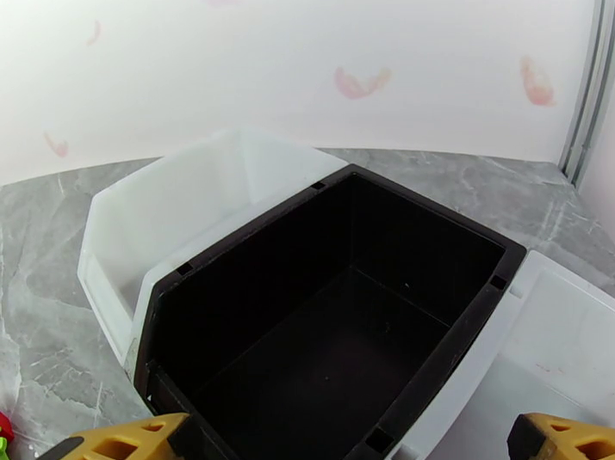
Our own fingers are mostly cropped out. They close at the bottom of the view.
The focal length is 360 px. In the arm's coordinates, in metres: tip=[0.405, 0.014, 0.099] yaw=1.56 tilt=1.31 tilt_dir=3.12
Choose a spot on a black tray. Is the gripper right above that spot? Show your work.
Black tray: at (345, 342)
Going straight down, the gripper lands at: (360, 452)
Error right in the image ≈ -0.004 m
Error up in the image ≈ 0.095 m
Image right, in the arm's axes = (cos(yaw), sin(yaw)) = (cos(1.56), sin(1.56)) = (0.011, 1.000)
Image up, in the arm's axes = (-sin(yaw), cos(yaw)) = (-1.000, 0.011)
Move = error right × image right + error up × image up = -0.004 × (0.011, 1.000) + 0.095 × (-1.000, 0.011) = (-0.095, -0.003) m
Target = tip + move = (0.405, 0.014) + (-0.095, -0.003) = (0.310, 0.011) m
Distance to move = √((-0.095)² + (-0.003)²) = 0.095 m
Lined up (within 0.02 m)? 0.095 ≥ 0.02, so no
